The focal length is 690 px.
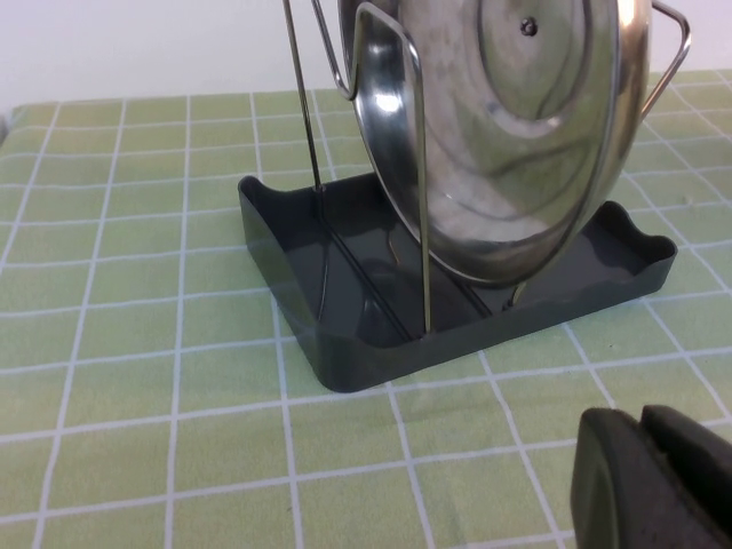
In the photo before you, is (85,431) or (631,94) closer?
(631,94)

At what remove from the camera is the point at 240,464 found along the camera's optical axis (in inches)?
11.84

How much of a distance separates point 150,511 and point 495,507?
0.141 metres

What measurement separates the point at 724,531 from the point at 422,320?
0.983 ft

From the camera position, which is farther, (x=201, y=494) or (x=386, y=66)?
(x=386, y=66)

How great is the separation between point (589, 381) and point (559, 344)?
0.027 m

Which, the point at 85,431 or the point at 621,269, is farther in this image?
the point at 621,269

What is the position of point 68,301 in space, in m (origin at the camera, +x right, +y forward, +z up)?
(-0.162, 0.384, -0.010)

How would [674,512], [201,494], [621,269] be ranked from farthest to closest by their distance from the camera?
[621,269], [201,494], [674,512]

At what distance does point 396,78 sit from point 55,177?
0.840 ft

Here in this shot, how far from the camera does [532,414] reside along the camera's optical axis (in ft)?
1.066

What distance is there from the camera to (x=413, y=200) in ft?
1.315

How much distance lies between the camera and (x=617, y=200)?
1.553 ft

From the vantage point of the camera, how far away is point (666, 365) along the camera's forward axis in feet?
1.151

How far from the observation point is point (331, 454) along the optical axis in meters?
0.306

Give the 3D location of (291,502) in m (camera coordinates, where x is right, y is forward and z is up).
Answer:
(-0.029, 0.287, -0.091)

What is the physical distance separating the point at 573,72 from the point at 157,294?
0.805ft

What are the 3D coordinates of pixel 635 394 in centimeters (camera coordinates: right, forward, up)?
(13.2, 33.6, -5.3)

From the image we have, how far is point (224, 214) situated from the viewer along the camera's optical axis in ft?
1.491

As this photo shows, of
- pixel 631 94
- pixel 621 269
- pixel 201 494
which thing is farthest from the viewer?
pixel 621 269

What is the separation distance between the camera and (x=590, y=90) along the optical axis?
0.884 ft

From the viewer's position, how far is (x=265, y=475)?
11.68 inches

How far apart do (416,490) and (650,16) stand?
20.1 centimetres
